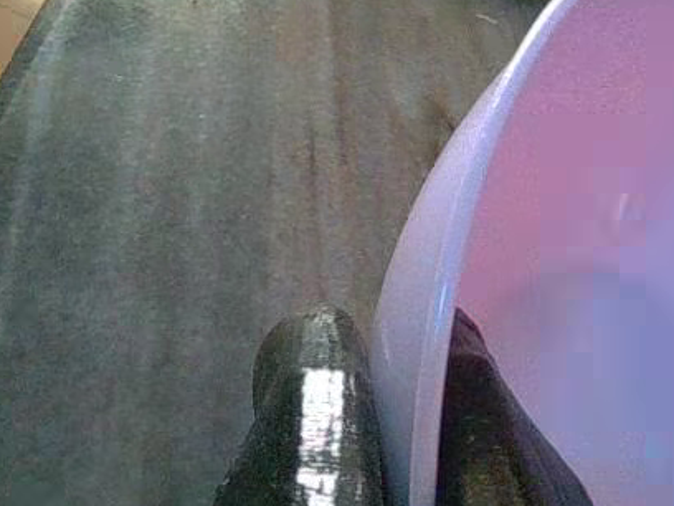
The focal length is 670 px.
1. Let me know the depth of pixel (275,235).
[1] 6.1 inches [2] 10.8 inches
1
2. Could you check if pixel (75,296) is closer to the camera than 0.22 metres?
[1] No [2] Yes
2
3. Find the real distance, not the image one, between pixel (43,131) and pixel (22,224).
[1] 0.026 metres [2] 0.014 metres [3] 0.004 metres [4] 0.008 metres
1
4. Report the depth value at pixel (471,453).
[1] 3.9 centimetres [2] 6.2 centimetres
2
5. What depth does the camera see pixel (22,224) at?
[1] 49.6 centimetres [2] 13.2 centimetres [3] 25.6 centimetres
2
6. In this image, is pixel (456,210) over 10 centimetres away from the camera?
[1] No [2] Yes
1
